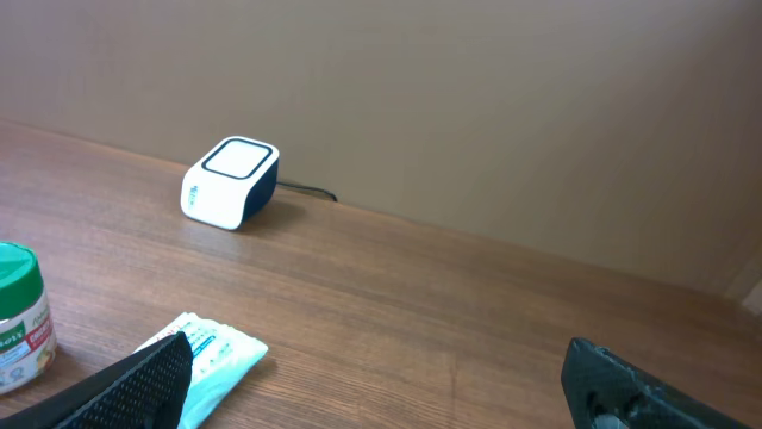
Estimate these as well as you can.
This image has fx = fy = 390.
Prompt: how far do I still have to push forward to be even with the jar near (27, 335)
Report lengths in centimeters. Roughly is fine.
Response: 12 cm.

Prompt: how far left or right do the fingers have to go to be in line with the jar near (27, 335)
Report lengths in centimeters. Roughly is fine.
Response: 22 cm left.

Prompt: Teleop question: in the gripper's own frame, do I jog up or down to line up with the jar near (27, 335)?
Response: Down.

